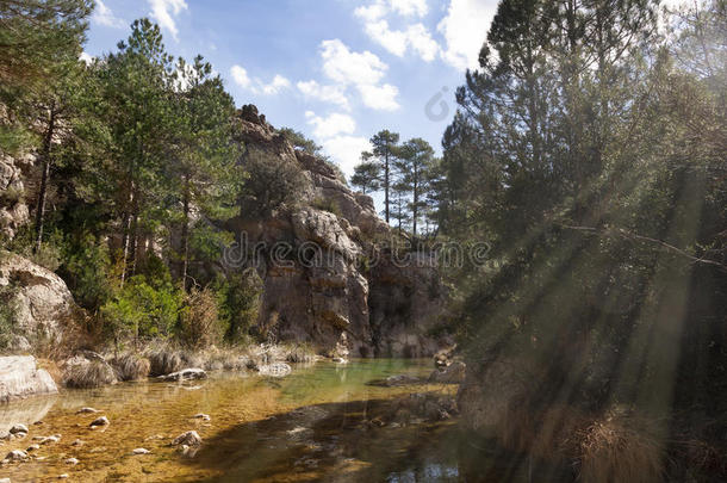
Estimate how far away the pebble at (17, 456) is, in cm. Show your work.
Edges: (5, 457), (27, 455)
True span ~ 30.4 cm
Apparent span = sqrt((27 - 5)**2 + (457 - 455)**2) = 22 px
Focal length ~ 420 px
Depth = focal length * true span / apparent span = 420 * 30.4 / 22 = 580.4 cm
